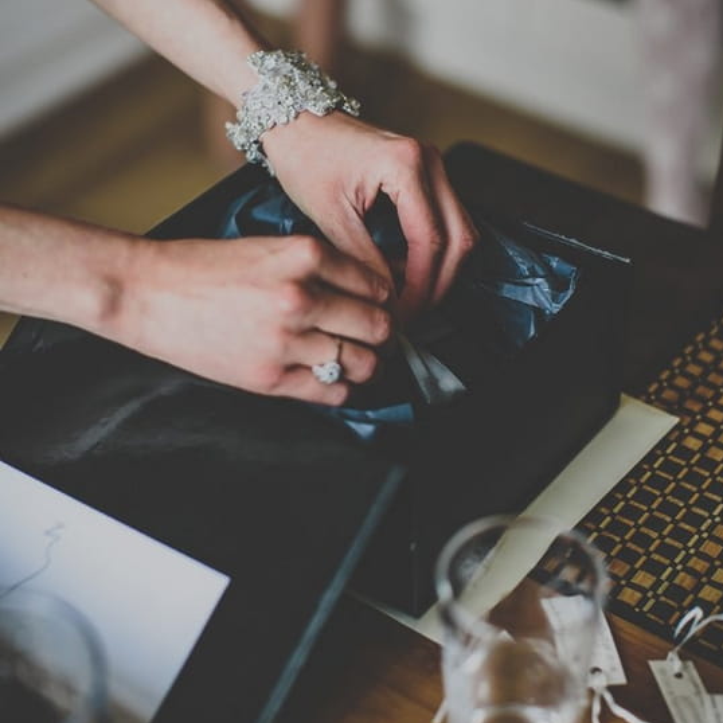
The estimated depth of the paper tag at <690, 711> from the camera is 769mm.
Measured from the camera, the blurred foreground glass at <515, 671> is 751mm away.
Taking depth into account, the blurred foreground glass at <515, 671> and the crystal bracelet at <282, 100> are 310mm apart.
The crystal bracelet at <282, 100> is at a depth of 923mm.
